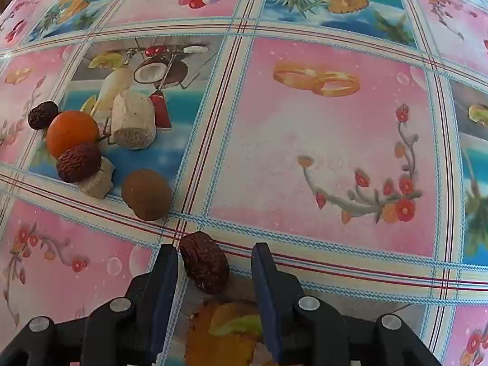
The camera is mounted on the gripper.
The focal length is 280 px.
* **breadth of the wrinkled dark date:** 0.02 metres
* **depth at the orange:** 0.14 metres
